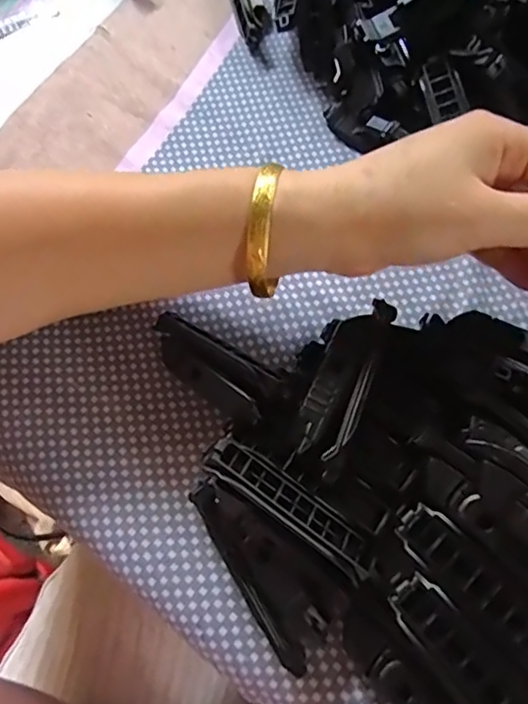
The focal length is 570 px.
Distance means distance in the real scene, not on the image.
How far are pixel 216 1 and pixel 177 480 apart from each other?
0.306 meters

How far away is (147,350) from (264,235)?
102 mm

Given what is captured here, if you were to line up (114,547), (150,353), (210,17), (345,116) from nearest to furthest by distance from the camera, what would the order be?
(114,547), (150,353), (345,116), (210,17)

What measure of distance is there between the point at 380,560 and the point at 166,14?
0.344m

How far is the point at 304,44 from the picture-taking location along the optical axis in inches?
12.63

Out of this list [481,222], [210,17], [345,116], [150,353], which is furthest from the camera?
[210,17]

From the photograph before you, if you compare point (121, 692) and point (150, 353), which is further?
point (121, 692)

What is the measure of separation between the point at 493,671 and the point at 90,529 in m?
0.167

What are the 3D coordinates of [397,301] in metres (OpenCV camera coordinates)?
(0.068, -0.026, 0.292)

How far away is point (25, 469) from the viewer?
0.269 m

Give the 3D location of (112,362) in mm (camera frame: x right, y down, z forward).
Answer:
(-75, 5, 283)

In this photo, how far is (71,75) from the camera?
33.3 cm

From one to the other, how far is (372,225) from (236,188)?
53mm

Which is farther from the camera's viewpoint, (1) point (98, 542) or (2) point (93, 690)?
(2) point (93, 690)

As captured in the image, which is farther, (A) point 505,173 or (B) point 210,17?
(B) point 210,17

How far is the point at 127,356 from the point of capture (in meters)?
0.284

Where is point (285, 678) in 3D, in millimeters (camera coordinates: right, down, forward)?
(9, 130, 241)

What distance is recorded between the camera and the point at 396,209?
0.657 feet

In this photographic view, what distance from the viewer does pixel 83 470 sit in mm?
266

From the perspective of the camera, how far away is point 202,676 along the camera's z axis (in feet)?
1.095

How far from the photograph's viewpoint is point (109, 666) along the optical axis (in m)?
0.328

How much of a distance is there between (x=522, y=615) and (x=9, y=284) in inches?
9.34

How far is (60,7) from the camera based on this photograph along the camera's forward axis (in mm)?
348
